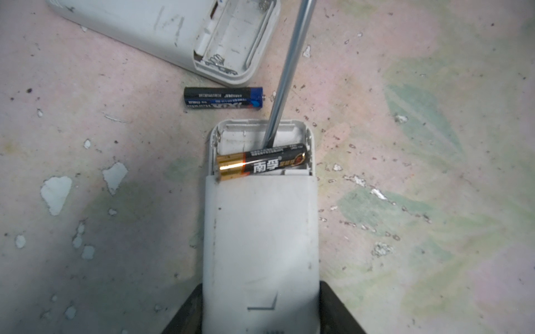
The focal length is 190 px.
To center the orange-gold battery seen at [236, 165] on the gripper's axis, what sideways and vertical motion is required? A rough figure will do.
Left by 1 cm, then up by 6 cm.
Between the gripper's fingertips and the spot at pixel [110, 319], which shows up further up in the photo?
The gripper's fingertips.
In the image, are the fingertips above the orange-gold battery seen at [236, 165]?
No.
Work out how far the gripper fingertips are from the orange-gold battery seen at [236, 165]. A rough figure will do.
Approximately 6 cm.
